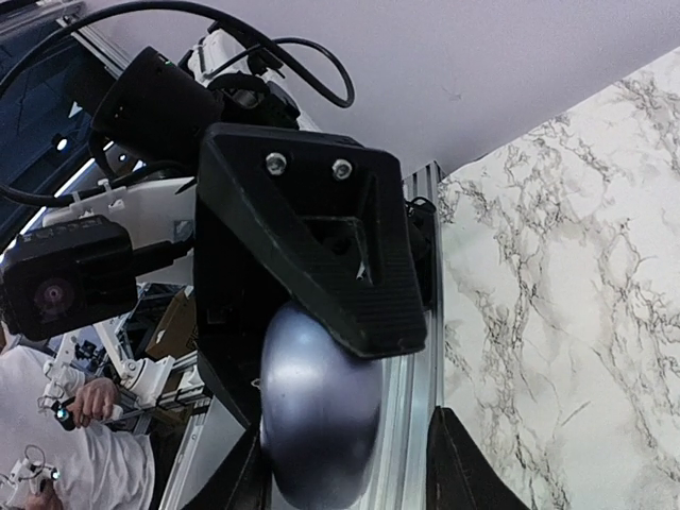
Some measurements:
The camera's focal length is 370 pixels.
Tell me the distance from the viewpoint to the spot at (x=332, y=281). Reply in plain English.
Close to 8.1cm.
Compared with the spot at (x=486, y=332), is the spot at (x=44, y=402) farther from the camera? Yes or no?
yes
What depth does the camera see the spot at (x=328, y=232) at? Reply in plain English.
Maybe 13.0cm.
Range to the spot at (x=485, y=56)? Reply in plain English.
About 48.0cm.
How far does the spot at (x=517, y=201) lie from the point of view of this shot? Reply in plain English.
It's 41.4cm away.
